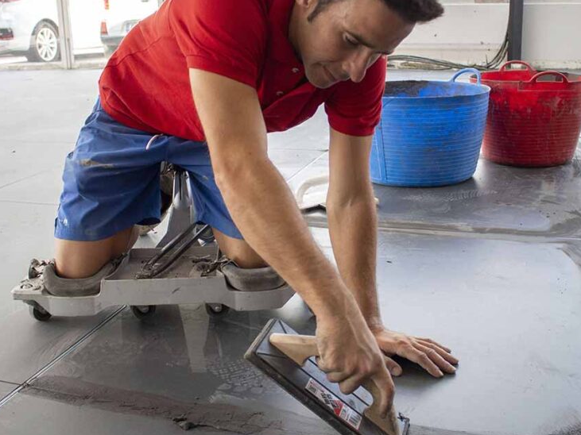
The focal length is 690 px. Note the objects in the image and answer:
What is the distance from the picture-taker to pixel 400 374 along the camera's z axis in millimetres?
1528

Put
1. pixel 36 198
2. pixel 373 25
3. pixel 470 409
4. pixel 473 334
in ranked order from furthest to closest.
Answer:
pixel 36 198
pixel 473 334
pixel 470 409
pixel 373 25

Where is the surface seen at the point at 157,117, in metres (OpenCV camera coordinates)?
(-0.33, -0.24, 1.70)

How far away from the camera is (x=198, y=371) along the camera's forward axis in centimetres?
156

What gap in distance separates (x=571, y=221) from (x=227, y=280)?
4.59 feet

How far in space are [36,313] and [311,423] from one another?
871mm

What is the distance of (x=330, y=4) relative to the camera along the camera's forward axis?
116 centimetres

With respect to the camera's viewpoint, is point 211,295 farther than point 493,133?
No

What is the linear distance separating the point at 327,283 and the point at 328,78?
1.43ft

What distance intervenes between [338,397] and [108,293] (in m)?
0.76

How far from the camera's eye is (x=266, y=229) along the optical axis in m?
1.11

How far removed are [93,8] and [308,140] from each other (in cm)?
557

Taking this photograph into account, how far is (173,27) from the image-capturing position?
1.35 m

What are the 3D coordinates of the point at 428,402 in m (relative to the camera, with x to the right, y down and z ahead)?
(0.29, 0.38, 1.43)

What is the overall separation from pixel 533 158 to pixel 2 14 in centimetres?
743

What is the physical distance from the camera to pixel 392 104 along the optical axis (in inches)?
114

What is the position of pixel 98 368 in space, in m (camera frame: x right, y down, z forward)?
(-0.44, 0.35, 1.59)

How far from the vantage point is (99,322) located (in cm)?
184

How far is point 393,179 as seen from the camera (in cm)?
306

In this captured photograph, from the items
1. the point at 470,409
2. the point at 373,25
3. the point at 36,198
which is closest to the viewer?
the point at 373,25

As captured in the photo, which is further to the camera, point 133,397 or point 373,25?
point 133,397

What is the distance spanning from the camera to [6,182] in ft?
10.5

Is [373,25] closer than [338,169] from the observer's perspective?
Yes
